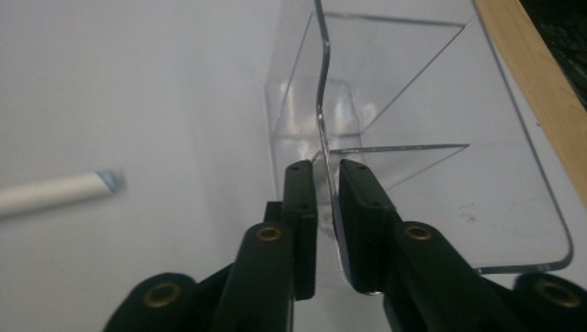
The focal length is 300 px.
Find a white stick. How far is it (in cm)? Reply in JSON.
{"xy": [42, 195], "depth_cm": 13.4}
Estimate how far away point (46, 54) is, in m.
0.17
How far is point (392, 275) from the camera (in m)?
0.07
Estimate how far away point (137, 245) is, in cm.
14.7
